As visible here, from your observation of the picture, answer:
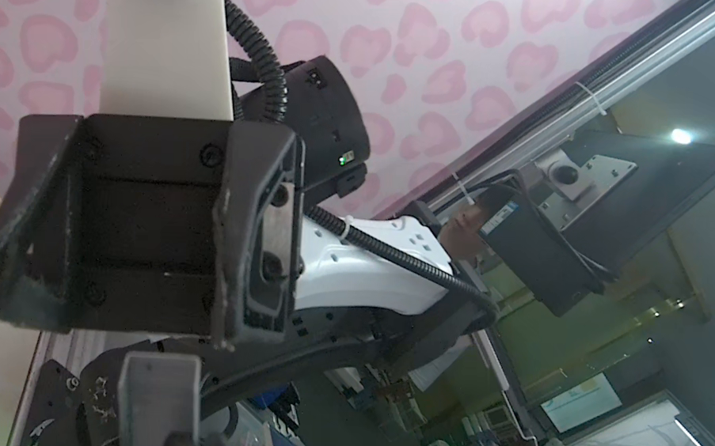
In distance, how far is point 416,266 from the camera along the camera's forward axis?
0.405 metres

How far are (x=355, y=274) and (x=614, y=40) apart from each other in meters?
0.577

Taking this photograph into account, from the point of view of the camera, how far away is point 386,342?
1.461 ft

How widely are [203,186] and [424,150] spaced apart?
0.640 meters

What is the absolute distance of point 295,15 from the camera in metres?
0.645

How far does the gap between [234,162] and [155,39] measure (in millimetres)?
56

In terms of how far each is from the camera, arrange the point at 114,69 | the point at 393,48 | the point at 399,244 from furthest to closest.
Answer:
the point at 393,48 > the point at 399,244 > the point at 114,69

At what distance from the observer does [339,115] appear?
0.265 m

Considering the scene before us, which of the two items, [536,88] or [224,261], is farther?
[536,88]

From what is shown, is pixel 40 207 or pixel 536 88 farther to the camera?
pixel 536 88

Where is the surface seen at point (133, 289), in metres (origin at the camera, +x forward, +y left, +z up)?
(0.169, 0.075, -0.022)

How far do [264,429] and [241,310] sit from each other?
758mm

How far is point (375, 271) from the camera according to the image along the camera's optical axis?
0.386 metres

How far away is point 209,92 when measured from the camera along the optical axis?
170 mm

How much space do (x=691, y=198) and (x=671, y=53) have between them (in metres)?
0.205

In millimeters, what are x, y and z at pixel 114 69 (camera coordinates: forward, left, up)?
(159, 80, 47)

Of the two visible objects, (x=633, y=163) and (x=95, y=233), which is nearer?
(x=95, y=233)

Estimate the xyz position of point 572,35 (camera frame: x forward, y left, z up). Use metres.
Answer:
(0.766, -0.256, 0.226)

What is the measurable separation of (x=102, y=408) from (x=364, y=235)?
0.802 ft

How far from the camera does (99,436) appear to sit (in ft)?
1.289

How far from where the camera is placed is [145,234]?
6.81 inches

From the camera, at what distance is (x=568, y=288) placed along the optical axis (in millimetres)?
629

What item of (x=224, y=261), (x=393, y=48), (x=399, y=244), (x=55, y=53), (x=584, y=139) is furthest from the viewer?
(x=584, y=139)
